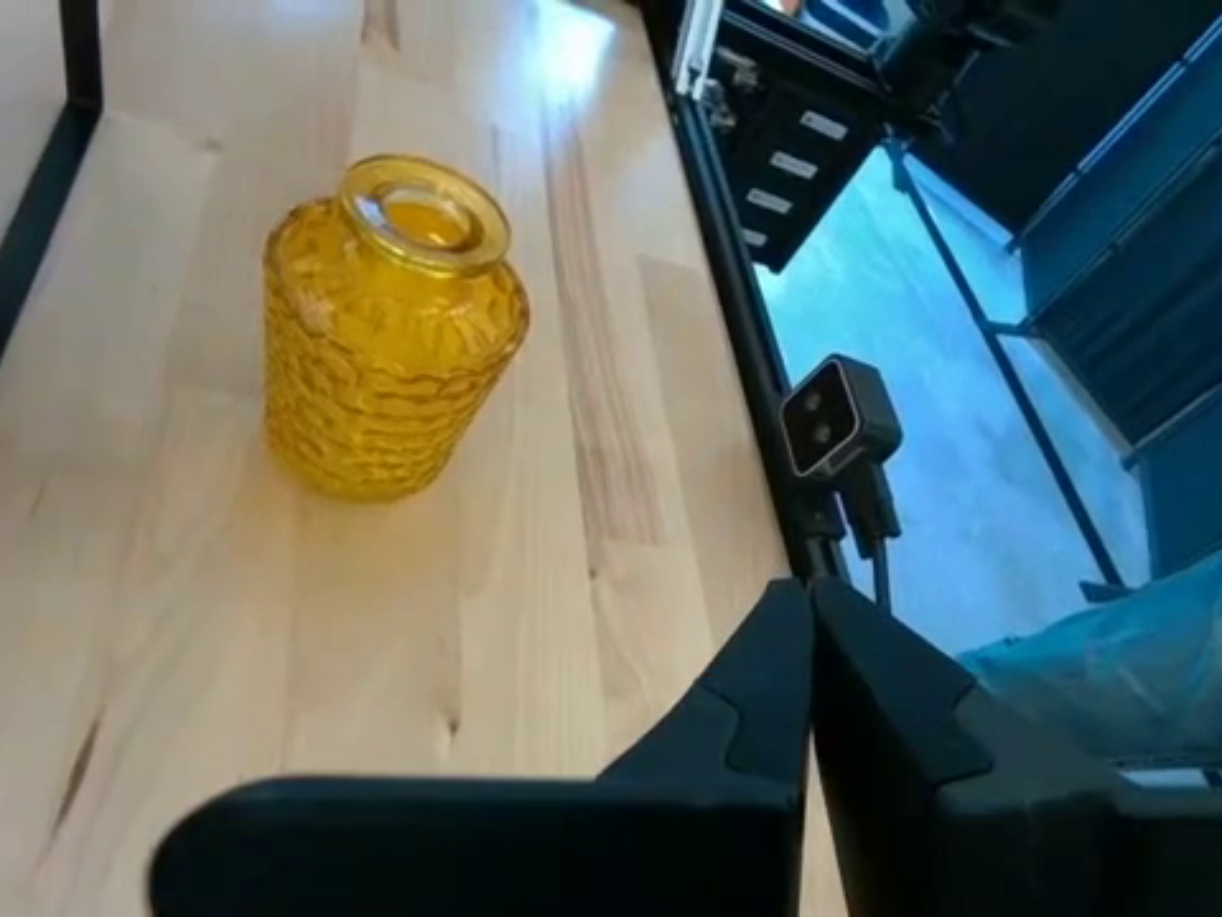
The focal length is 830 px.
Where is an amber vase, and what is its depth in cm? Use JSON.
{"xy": [398, 314], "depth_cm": 22.4}
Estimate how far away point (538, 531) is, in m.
0.301
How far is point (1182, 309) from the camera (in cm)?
236.6
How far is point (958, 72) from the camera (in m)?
0.718
